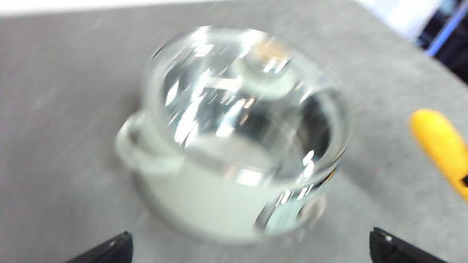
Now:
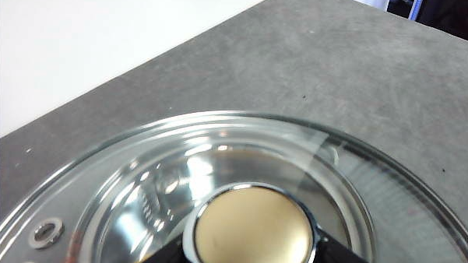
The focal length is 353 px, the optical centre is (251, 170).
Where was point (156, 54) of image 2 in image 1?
out of view
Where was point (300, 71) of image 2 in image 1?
[325, 53]
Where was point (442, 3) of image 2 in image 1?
[454, 60]
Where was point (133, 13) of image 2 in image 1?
out of view
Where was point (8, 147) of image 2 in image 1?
[78, 16]
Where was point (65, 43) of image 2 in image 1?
out of view
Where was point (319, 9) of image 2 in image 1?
[355, 17]
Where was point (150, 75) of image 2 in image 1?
[205, 10]
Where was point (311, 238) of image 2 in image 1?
moved
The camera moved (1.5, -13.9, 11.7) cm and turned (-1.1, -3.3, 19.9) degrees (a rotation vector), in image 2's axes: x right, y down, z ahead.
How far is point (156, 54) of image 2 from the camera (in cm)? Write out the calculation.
Same point in image 1: out of view, so can't triangulate
Depth ≈ 69.7 cm
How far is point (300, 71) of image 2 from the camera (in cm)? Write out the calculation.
Same point in image 1: (325, 53)
Lens distortion: small
Corrected for the turn = (325, 53) rotated by (1.1, 3.3, -19.9) degrees = (300, 22)
Disparity in y = 22 − 71 = -49 px
Pixels from centre = 22 − 170 = -148 px
Depth = (focal length × move down − pixels from centre × move ahead) ÷ disparity = (353 × (-13.9) − (-148) × 11.7) ÷ (-49) = (-4906.7 − (-1731.6)) ÷ (-49) = -3175.1 ÷ (-49) = 64.8 cm
